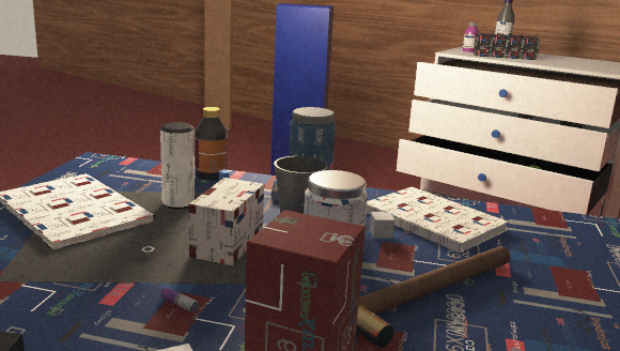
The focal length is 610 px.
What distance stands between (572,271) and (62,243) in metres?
0.703

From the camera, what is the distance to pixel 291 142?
3.467ft

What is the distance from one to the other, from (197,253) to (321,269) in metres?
0.415

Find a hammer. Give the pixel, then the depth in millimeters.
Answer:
(419, 290), 747 millimeters

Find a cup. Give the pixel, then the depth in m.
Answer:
(295,181), 0.929 m

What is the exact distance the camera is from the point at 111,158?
1.199 metres

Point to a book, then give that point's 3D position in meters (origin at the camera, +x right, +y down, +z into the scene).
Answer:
[438,218], at (0.199, 0.067, 0.963)

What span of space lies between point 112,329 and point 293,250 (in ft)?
1.037

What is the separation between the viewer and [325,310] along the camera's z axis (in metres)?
0.448

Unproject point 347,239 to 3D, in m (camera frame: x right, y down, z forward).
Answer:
(0.029, 0.049, 0.470)

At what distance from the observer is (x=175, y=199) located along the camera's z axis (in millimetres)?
969

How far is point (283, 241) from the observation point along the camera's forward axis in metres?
0.460

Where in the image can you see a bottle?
[211, 146]

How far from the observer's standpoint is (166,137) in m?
0.937

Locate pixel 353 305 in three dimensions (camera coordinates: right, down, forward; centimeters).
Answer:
(3.5, 10.6, 50.2)

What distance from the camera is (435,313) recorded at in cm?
73.4

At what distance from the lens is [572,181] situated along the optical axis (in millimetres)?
1901
